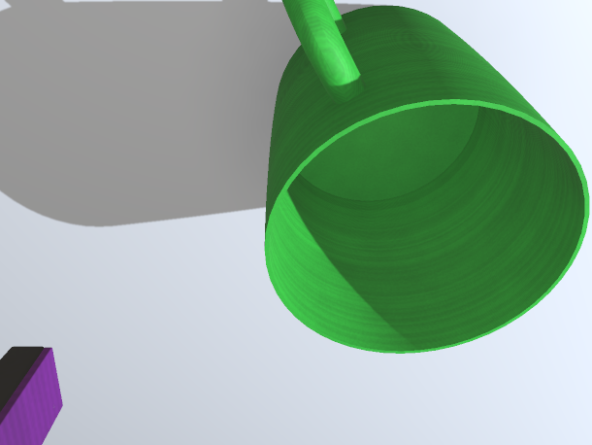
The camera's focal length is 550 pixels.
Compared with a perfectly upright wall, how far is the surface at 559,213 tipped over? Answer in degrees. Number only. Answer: 1
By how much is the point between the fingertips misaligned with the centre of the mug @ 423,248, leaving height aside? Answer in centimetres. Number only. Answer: 4.2
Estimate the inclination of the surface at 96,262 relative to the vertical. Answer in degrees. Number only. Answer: 90
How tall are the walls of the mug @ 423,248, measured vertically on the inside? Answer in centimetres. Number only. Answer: 8.5
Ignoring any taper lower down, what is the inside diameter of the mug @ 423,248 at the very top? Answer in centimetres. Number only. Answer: 8.9
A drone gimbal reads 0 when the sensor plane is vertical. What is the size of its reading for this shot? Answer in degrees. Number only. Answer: 54
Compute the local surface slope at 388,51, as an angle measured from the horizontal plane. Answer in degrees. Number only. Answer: 88
